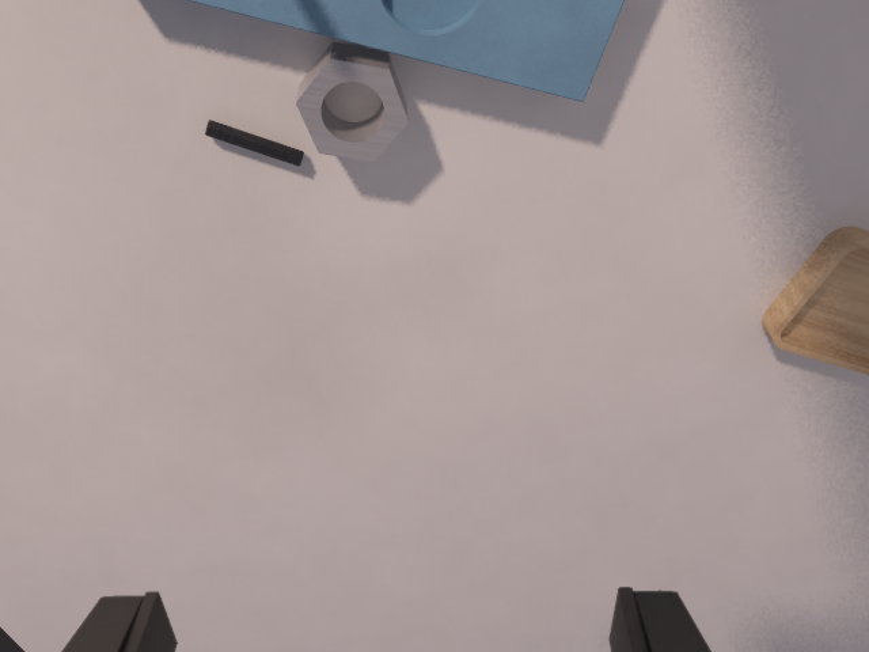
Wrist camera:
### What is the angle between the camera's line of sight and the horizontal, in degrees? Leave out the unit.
52

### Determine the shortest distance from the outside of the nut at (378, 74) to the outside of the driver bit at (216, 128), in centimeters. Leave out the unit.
1.0

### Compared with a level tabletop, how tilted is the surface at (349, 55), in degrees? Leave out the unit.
90

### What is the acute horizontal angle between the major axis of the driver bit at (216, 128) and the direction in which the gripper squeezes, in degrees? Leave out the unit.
24

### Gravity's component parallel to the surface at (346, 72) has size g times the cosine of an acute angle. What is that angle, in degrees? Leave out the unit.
90

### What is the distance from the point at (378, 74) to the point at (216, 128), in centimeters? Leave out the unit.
7.3

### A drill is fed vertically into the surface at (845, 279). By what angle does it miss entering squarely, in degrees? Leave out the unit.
0

